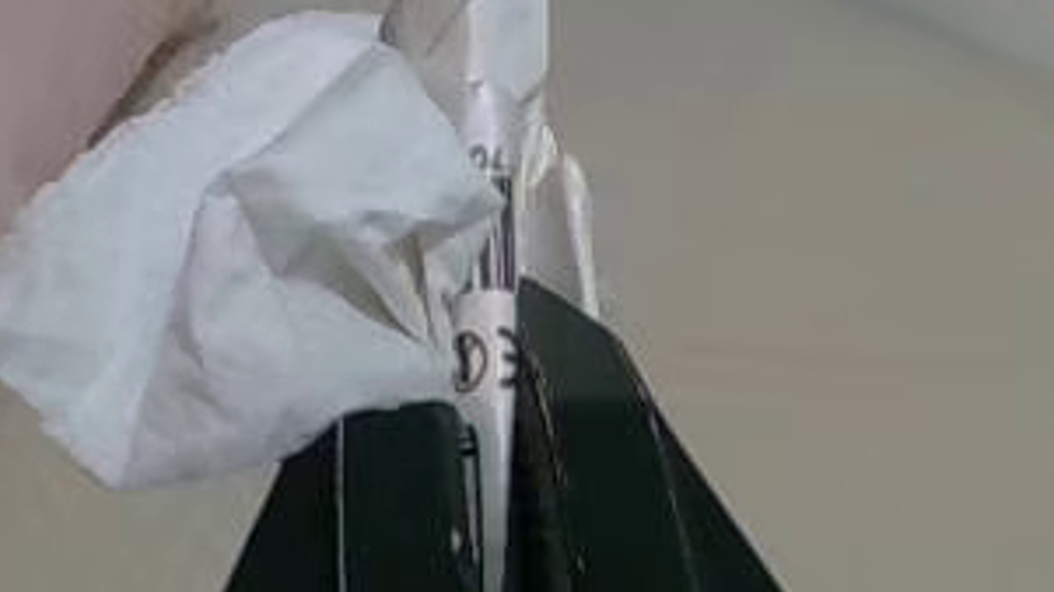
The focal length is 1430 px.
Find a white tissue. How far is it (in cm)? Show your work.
Position in the image: (239, 278)
Edges: (49, 431), (458, 135)
Size in pixels = √((458 − 49)² + (431 − 135)²) = 505 px
Actual size ≈ 3.3 cm
Depth = focal length × actual size ÷ size in pixels = 1430 × 3.3 ÷ 505 = 9.3 cm
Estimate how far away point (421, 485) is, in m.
0.079
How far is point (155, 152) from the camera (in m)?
0.106
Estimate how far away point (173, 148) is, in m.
0.106
